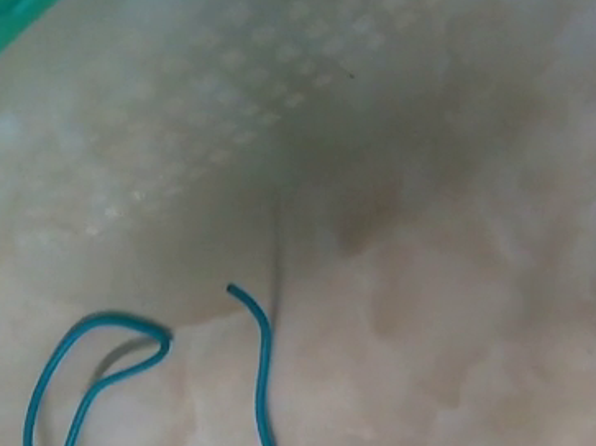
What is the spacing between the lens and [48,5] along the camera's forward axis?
0.424 ft

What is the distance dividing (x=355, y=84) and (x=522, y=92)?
29 mm

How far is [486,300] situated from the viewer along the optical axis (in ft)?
0.376

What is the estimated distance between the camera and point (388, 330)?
0.120m

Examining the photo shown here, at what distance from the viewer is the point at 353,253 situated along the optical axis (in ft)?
0.395

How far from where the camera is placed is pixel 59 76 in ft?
0.437

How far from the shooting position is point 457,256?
0.115 meters

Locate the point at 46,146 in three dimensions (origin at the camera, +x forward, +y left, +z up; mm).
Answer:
(136, 51, 15)

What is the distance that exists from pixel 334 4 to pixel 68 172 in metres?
0.063

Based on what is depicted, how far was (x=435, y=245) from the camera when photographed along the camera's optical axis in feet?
0.381

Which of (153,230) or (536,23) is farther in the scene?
(153,230)

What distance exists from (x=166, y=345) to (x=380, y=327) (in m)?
0.044

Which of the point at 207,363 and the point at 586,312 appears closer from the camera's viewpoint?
the point at 586,312

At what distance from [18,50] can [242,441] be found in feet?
0.299

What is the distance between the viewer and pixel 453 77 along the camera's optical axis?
11.2 cm

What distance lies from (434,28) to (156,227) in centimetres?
6.5

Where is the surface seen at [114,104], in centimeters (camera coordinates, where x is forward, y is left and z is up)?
(13.1, 3.6, 2.3)

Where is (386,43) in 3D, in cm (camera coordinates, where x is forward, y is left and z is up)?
(11.5, -1.6, 3.2)

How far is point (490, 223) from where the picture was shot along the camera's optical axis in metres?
0.113

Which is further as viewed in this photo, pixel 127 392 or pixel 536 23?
pixel 127 392

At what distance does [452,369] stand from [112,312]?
70 millimetres
